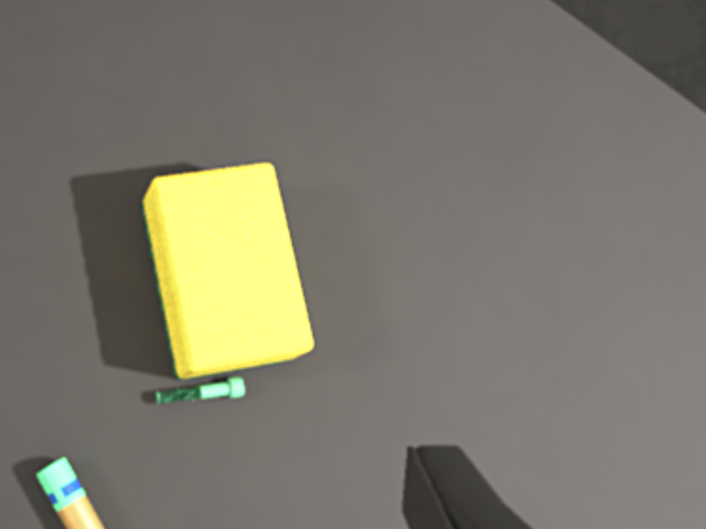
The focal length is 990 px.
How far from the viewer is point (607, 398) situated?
54.4 cm

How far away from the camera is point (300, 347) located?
17.82 inches

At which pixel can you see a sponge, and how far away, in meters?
(224, 272), 0.448 meters

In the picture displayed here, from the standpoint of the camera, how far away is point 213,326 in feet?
1.445

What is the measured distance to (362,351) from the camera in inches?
19.79

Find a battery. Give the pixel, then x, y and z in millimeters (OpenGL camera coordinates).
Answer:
[78,516], at (-121, -111, -422)

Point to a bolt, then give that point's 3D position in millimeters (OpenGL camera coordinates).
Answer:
(202, 392), at (-71, -61, -461)
